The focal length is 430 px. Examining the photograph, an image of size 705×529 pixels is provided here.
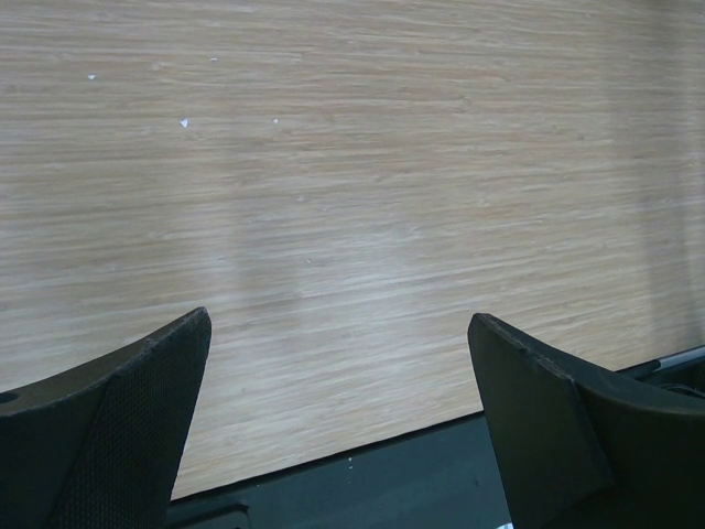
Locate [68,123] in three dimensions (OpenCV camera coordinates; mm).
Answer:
(-188, -94, 282)

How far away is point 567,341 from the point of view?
0.430 meters

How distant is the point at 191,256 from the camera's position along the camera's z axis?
12.15 inches

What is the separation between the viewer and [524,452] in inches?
4.18

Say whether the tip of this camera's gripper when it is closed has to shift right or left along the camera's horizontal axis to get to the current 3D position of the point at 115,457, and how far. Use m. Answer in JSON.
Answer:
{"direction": "left", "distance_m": 0.045}

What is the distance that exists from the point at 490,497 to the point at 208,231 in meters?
0.340

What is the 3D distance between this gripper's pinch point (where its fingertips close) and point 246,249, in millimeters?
191

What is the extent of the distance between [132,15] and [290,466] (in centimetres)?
34.6

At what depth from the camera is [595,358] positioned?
443 mm

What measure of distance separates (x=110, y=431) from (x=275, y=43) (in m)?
0.317

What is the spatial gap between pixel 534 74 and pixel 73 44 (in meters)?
0.386

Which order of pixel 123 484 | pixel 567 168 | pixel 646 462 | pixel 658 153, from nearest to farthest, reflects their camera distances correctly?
pixel 646 462 → pixel 123 484 → pixel 567 168 → pixel 658 153

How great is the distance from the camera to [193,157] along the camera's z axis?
1.013ft

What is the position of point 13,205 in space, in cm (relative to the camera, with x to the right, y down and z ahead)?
(-21.6, -3.9, 27.2)

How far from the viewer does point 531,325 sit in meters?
0.414

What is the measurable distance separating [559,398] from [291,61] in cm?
32.0

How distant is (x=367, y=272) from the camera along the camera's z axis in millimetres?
355

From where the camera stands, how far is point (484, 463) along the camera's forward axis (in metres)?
0.391

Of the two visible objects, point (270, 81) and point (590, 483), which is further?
point (270, 81)

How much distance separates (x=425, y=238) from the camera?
1.226ft

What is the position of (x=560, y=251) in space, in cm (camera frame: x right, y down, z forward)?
(20.4, -1.5, 42.6)

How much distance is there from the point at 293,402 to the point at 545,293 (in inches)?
10.28

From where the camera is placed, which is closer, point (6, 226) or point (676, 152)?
point (6, 226)

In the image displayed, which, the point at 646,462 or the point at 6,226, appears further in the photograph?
the point at 6,226

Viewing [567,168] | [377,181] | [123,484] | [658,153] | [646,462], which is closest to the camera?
[646,462]

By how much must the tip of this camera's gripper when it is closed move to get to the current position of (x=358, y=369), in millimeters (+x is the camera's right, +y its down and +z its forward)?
(7, 65, 203)

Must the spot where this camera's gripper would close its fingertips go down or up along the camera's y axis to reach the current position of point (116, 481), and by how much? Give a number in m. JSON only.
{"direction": "down", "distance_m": 0.026}
